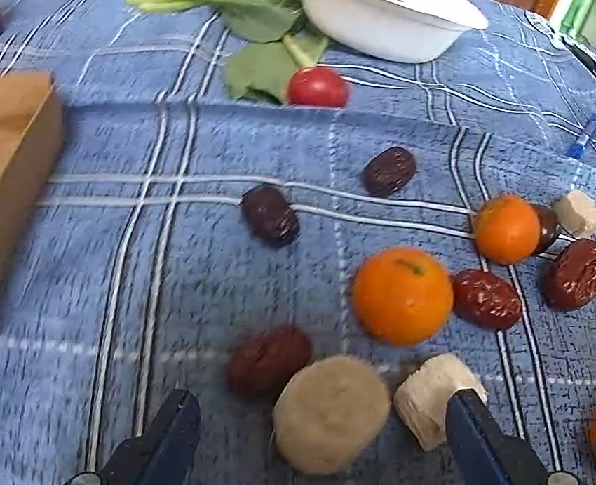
(1) distance from pixel (249, 429) to pixel (547, 217)? Use mm. Just the number.
Solution: 168
(2) Judging by depth only, is pixel (547, 217) nearer to the viewer than pixel (289, 57)?
Solution: Yep.
(3) Give me the range from the camera to pixel (402, 346). Use mm. Just the number.
Solution: 153
